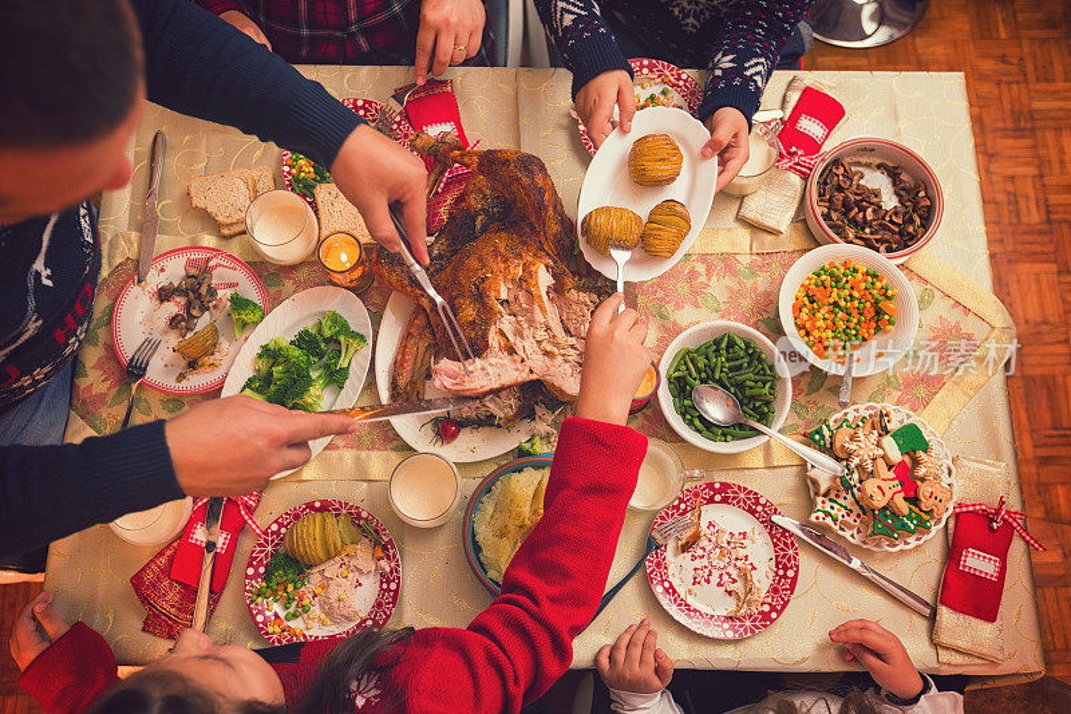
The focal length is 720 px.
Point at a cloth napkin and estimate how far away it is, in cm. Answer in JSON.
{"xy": [976, 567], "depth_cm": 87.8}
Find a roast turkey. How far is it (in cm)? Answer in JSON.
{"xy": [497, 287], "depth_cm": 90.9}
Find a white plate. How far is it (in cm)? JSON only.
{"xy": [291, 327], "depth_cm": 95.7}
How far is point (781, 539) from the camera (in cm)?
89.3
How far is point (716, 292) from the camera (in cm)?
98.7
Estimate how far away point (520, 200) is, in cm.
93.5
